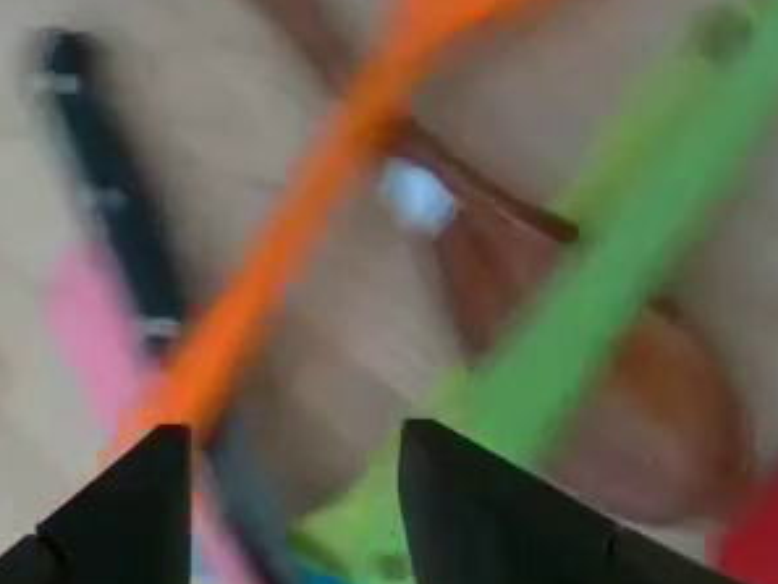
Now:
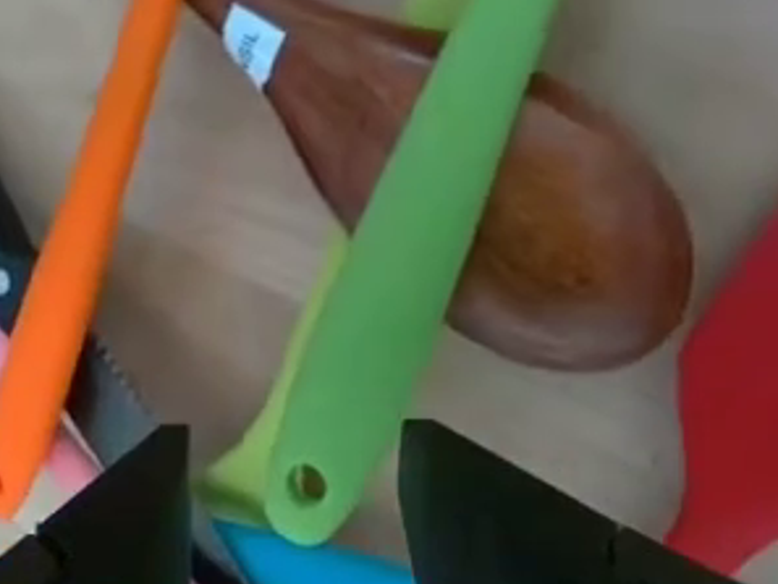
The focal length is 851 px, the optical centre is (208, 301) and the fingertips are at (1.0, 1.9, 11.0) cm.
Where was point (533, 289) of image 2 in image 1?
[612, 454]
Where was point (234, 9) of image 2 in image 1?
[418, 168]
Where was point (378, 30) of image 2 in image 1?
[529, 216]
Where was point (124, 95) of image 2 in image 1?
[302, 203]
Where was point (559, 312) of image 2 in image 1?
[628, 477]
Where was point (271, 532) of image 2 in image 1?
out of view
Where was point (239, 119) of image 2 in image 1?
[393, 243]
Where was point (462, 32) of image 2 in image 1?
[601, 248]
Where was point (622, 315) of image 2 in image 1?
[680, 491]
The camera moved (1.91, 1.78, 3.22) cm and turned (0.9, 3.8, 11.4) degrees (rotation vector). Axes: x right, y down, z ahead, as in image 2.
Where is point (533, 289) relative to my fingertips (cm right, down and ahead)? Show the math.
In image 1: (612, 454)
Lens distortion: small
With the camera's turn undone = (612, 454) rotated by (-0.9, -3.8, -11.4) degrees = (569, 388)
Disparity in y = 388 - 289 = 99 px
Pixels from centre = 388 - 301 = 87 px
Depth = (focal length * move down - pixels from centre * move ahead) / disparity = (851 * 1.78 - 87 * 3.22) / 99 = (1514.78 - 280.14) / 99 = 1234.64 / 99 = 12.5 cm
Right of the camera = (x - centre x) * depth / focal length = (533 - 208) * 12.5 / 851 = 4.8 cm
Down from the camera = (y - centre y) * depth / focal length = (289 - 301) * 12.5 / 851 = -0.2 cm
Offset = (right, down, depth) - fingertips = (4.8, -0.2, 12.5) - (1.0, 1.9, 11.0) = (3.8, -2.1, 1.5) cm
Between the fingers? no
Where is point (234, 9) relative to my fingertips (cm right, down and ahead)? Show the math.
In image 1: (418, 168)
Lens distortion: small
With the camera's turn undone = (418, 168) rotated by (-0.9, -3.8, -11.4) degrees = (330, 151)
Disparity in y = 151 - 9 = 142 px
Pixels from centre = 151 - 301 = -150 px
Depth = (focal length * move down - pixels from centre * move ahead) / disparity = (851 * 1.78 - (-150) * 3.22) / 142 = (1514.78 - (-483)) / 142 = 1997.78 / 142 = 14.1 cm
Right of the camera = (x - centre x) * depth / focal length = (234 - 208) * 14.1 / 851 = 0.4 cm
Down from the camera = (y - centre y) * depth / focal length = (9 - 301) * 14.1 / 851 = -4.8 cm
Offset = (right, down, depth) - fingertips = (0.4, -4.8, 14.1) - (1.0, 1.9, 11.0) = (-0.6, -6.7, 3.1) cm
Between the fingers? no
